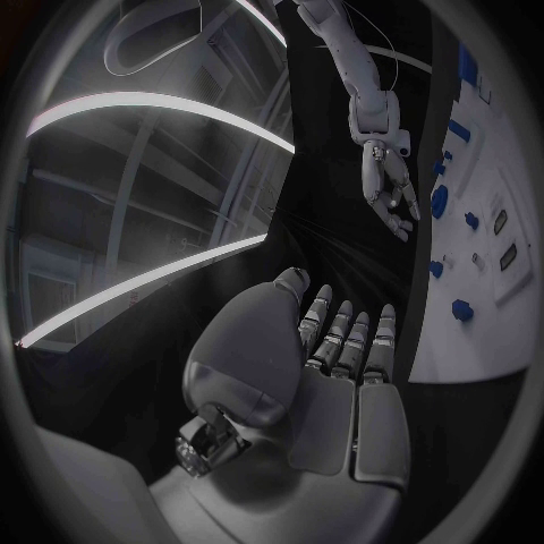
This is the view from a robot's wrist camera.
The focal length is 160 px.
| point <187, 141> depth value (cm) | 168.3 |
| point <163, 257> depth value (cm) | 207.6 |
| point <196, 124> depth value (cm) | 167.1 |
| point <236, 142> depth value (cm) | 229.4 |
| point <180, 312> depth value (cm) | 70.5 |
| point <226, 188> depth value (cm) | 252.0 |
